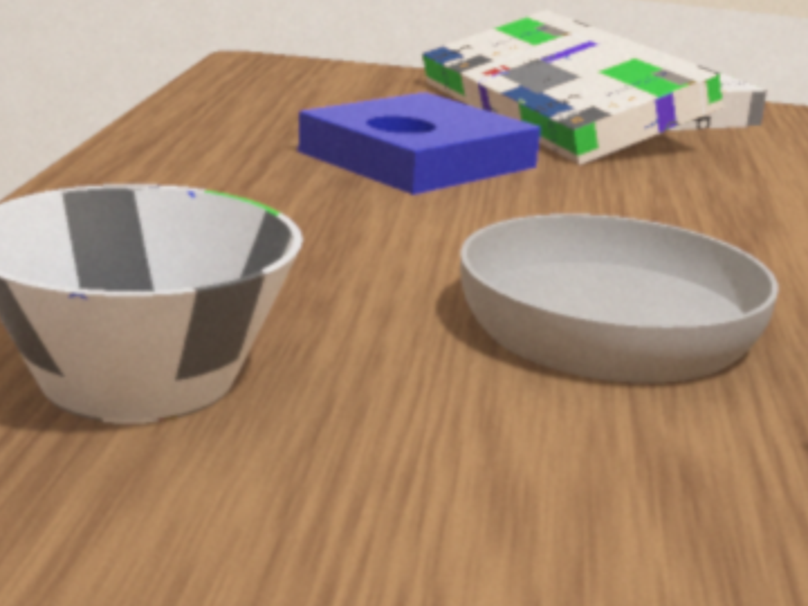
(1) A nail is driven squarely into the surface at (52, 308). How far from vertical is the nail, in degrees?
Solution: around 68°
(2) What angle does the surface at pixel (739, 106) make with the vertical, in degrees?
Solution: around 0°
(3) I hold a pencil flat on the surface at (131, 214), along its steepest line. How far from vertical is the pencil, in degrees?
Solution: around 22°
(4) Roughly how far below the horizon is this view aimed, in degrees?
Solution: around 22°
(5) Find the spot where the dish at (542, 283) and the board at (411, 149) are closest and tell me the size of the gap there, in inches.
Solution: around 3.4 in
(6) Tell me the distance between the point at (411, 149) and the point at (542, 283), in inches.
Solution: around 4.4 in
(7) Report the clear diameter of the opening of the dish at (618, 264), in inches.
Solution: around 3.6 in
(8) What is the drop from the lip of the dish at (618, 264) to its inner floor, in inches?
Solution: around 0.6 in
